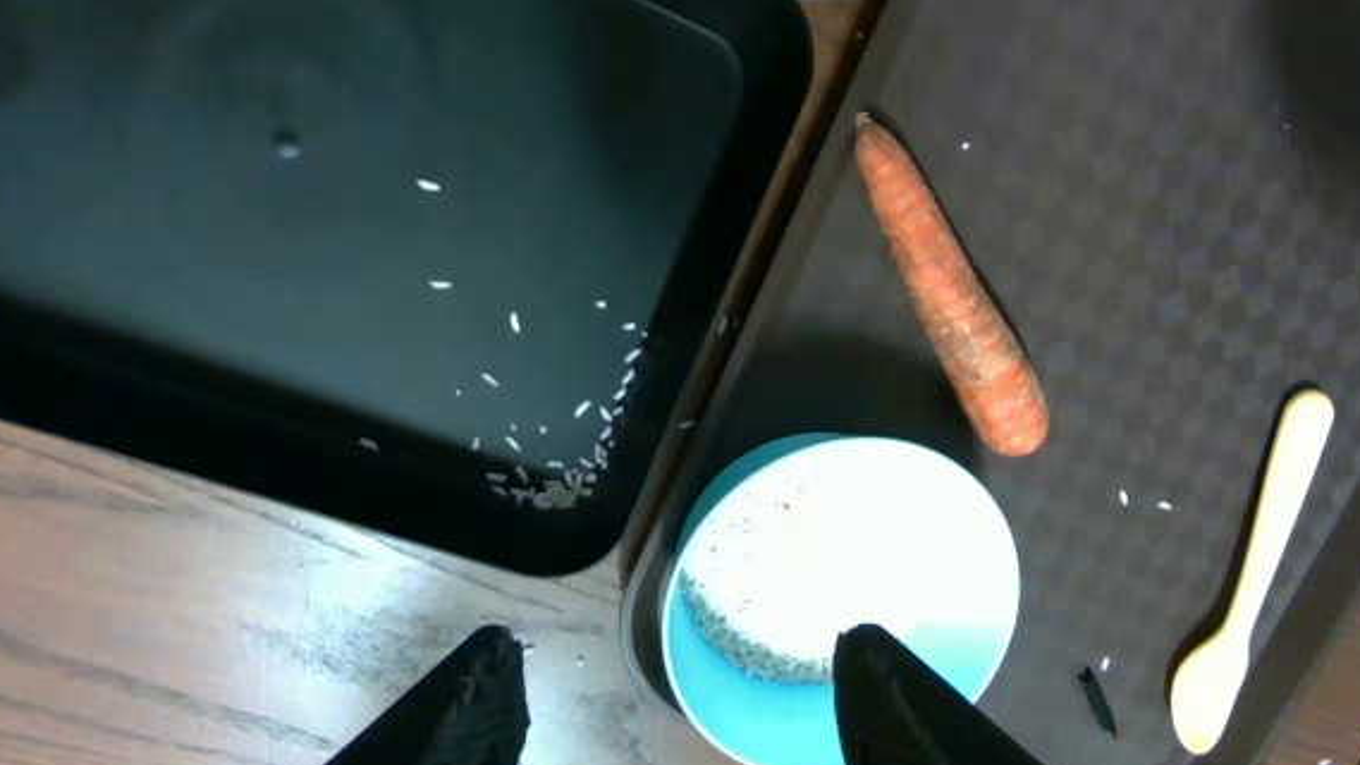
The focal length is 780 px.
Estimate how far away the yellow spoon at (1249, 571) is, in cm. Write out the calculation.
Physical size ≈ 15.9 cm
Opposite edges: (1183, 744), (1319, 394)
Size in pixels = √((1319 - 1183)² + (744 - 394)²) = 375 px
Distance from the camera = focal length × physical size / size in pixels = 780 × 15.9 / 375 = 33.1 cm
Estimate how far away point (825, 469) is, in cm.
27.2
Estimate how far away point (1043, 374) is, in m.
0.293
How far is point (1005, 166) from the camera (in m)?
0.273
